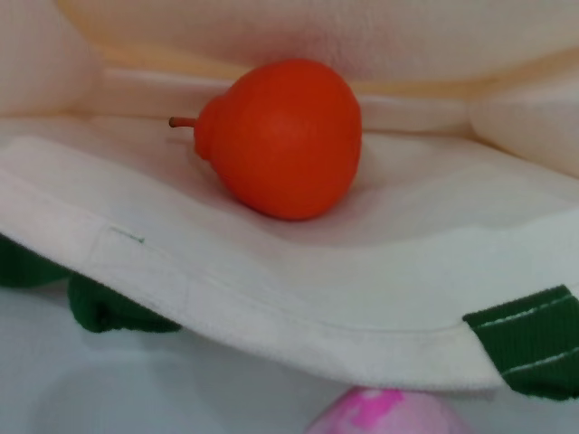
**Question:** At what distance from the camera does pixel (184, 404) appear?
A) 20 centimeters
B) 12 centimeters
C) 8 centimeters
**Answer:** A

**Question:** At what distance from the camera does pixel (78, 402) appear?
A) 14 centimeters
B) 20 centimeters
**Answer:** B

**Question:** At what distance from the camera does pixel (11, 416) appear?
A) 65 centimeters
B) 36 centimeters
C) 118 centimeters
D) 20 centimeters
**Answer:** D

**Question:** At what distance from the camera does pixel (14, 417) appear?
A) 35 centimeters
B) 61 centimeters
C) 20 centimeters
**Answer:** C

**Question:** At what distance from the camera does pixel (117, 392) appear?
A) 12 centimeters
B) 20 centimeters
**Answer:** B

